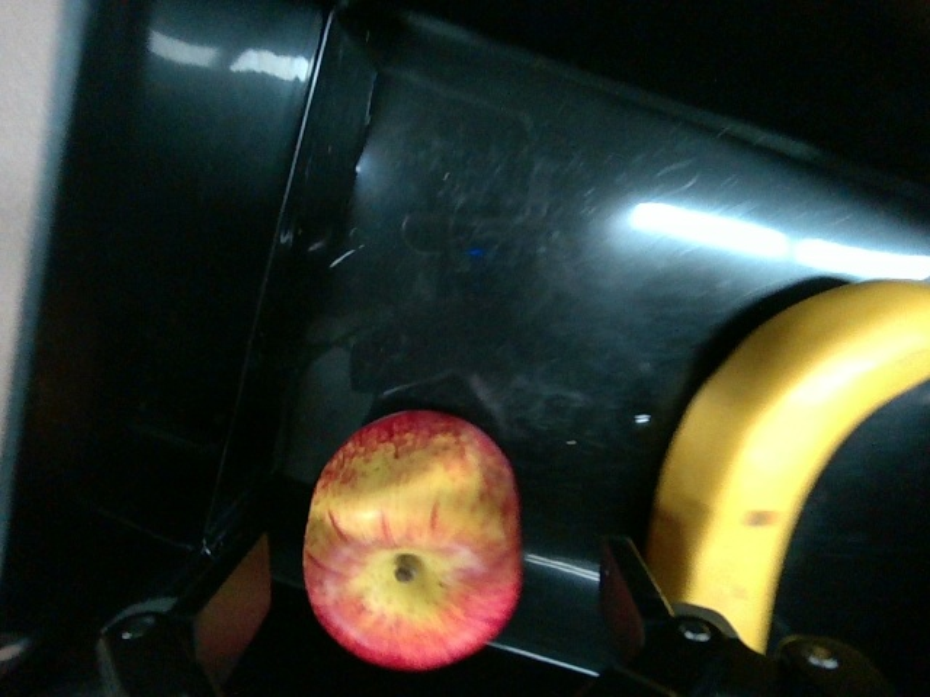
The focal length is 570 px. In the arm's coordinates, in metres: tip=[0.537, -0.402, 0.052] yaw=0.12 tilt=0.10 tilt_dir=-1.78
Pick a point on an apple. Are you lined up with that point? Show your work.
Apple: at (413, 561)
Going straight down, the gripper lands at: (434, 567)
Gap right in the image ≈ -0.004 m
Gap up in the image ≈ 0.008 m
Image right, in the arm's axes = (cos(yaw), sin(yaw)) = (cos(0.12), sin(0.12)) = (0.993, 0.120)
Image up, in the arm's axes = (-sin(yaw), cos(yaw)) = (-0.120, 0.993)
Move = gap right * image right + gap up * image up = -0.004 * (0.993, 0.120) + 0.008 * (-0.120, 0.993) = (-0.005, 0.007) m
New position = tip + move = (0.537, -0.402) + (-0.005, 0.007) = (0.532, -0.395) m
Length of the move = sqrt((-0.005)^2 + 0.007^2) = 0.009 m
Lined up (within 0.02 m)? 0.009 < 0.02, so yes
